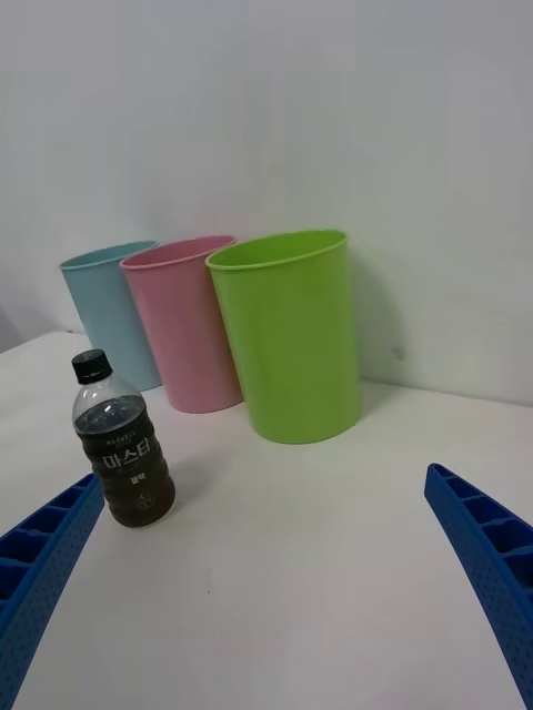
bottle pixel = (122, 455)
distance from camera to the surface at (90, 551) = 424 mm.
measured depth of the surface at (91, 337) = 708 mm.
